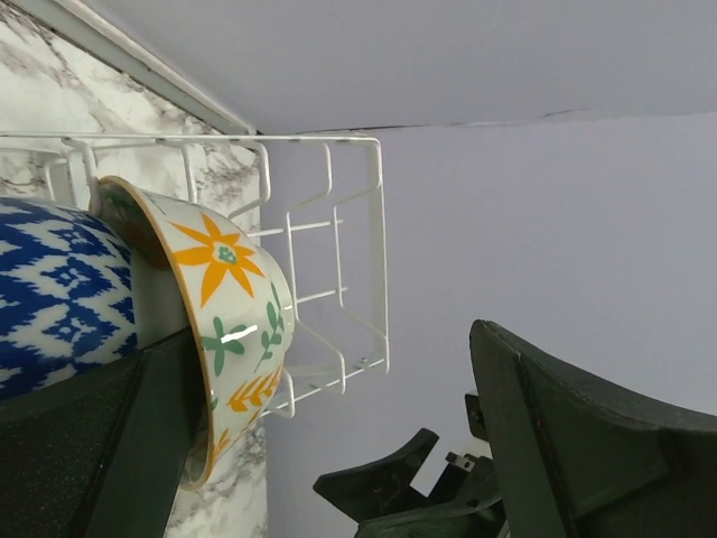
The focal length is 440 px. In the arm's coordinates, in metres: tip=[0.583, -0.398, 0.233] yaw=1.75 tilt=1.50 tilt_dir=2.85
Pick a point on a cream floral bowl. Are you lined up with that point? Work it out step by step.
Cream floral bowl: at (230, 303)
Where the gripper would land if it went straight down: (270, 330)
Gap right in the picture ≈ -0.019 m
Gap up in the picture ≈ 0.008 m
Picture right, in the arm's axes = (cos(yaw), sin(yaw)) = (cos(1.75), sin(1.75)) = (-0.178, 0.984)
Picture up, in the arm's axes = (-sin(yaw), cos(yaw)) = (-0.984, -0.178)
Move = gap right × picture right + gap up × picture up = -0.019 × (-0.178, 0.984) + 0.008 × (-0.984, -0.178) = (-0.004, -0.020) m
Goal = tip + move = (0.583, -0.398) + (-0.004, -0.020) = (0.579, -0.418) m
Length of the move = √((-0.004)² + (-0.020)²) = 0.02040 m
Lined up (within 0.02 m)? 0.02040 ≥ 0.02, so no
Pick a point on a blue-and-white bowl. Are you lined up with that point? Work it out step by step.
Blue-and-white bowl: at (56, 293)
Where the gripper would land if it went straight down: (270, 330)
Gap right in the picture ≈ -0.053 m
Gap up in the picture ≈ 0.006 m
Picture right, in the arm's axes = (cos(yaw), sin(yaw)) = (cos(1.75), sin(1.75)) = (-0.178, 0.984)
Picture up, in the arm's axes = (-sin(yaw), cos(yaw)) = (-0.984, -0.178)
Move = gap right × picture right + gap up × picture up = -0.053 × (-0.178, 0.984) + 0.006 × (-0.984, -0.178) = (0.004, -0.053) m
Goal = tip + move = (0.583, -0.398) + (0.004, -0.053) = (0.587, -0.451) m
Length of the move = √(0.004² + (-0.053)²) = 0.053 m
Lined up (within 0.02 m)? 0.053 ≥ 0.02, so no
